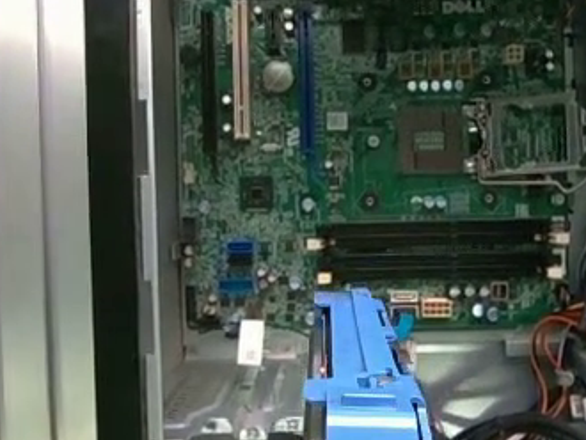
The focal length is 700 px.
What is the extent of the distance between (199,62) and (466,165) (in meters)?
0.18

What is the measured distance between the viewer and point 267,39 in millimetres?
439

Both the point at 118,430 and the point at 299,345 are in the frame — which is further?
the point at 299,345

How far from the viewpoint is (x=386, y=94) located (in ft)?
1.45

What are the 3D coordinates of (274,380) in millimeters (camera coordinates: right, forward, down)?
(-10, 408, 92)

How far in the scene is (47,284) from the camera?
0.48 meters

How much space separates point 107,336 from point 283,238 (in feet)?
0.56

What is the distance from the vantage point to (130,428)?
0.985 ft

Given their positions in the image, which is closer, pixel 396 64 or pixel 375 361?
pixel 375 361

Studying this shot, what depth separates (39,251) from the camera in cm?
48.0

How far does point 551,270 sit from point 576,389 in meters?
0.07

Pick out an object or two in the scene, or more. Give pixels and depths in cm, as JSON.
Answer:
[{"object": "disk", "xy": [366, 421], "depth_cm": 13.4}]

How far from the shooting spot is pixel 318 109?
0.45m

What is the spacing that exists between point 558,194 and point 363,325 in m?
0.28

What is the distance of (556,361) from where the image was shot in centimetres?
43.2

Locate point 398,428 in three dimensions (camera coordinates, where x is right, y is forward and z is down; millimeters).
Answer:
(20, 130, 38)

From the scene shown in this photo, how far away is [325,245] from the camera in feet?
1.45

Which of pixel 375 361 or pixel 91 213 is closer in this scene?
pixel 375 361
